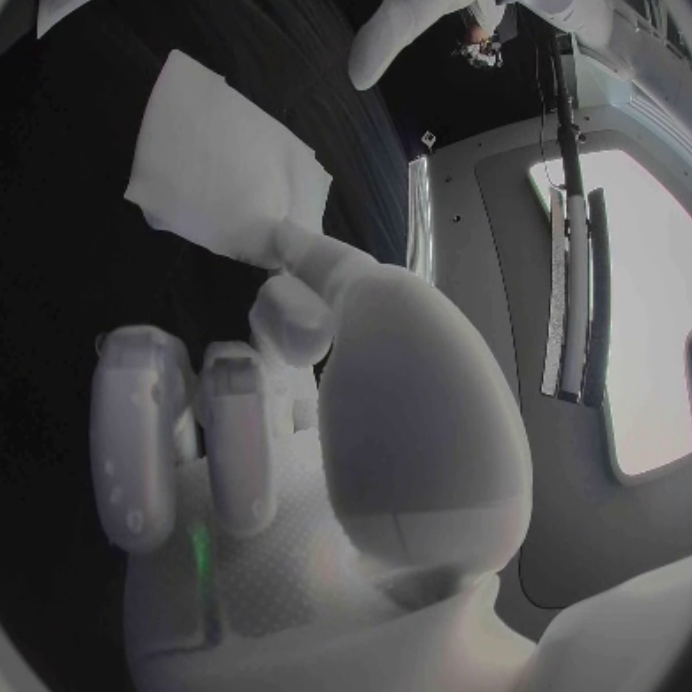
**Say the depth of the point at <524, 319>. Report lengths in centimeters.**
146 cm

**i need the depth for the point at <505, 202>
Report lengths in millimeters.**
1831 mm

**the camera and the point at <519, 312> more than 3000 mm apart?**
No

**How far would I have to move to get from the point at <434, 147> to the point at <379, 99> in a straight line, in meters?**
1.14 m

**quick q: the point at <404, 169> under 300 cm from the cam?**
Yes

